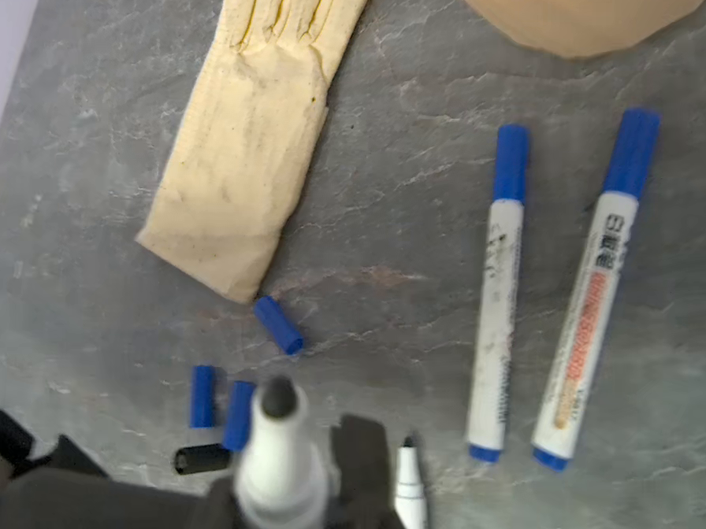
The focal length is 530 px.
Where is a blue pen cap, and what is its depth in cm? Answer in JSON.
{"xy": [639, 121], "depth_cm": 21.2}
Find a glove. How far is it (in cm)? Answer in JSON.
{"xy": [239, 160], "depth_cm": 35.7}
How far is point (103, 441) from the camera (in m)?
0.385
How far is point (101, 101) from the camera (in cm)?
51.1
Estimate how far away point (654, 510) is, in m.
0.189
